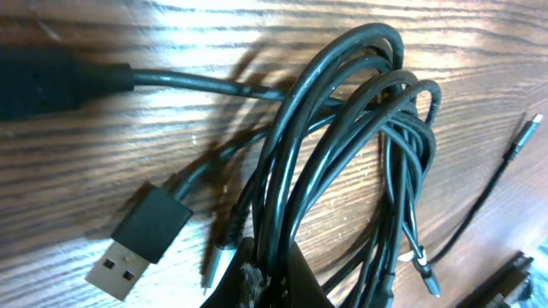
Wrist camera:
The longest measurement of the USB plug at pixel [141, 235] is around 3.3 cm.
